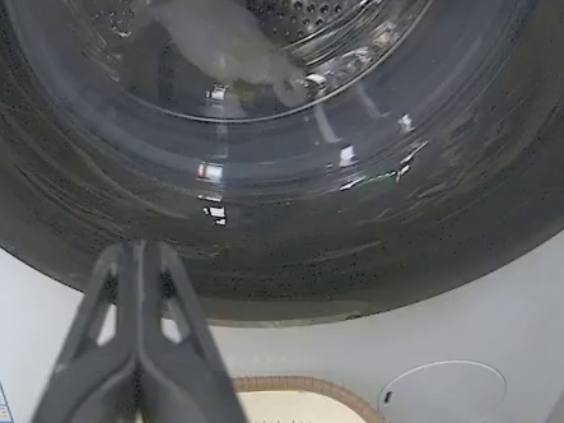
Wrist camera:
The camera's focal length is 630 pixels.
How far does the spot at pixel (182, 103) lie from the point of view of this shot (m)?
about 0.446 metres
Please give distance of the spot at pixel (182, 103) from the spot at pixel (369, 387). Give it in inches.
about 12.8 inches
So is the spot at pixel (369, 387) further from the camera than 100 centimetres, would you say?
no
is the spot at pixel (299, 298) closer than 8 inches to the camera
no
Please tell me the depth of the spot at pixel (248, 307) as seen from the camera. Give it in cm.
about 46.8 centimetres
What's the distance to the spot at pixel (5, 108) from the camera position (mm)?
about 376 millimetres
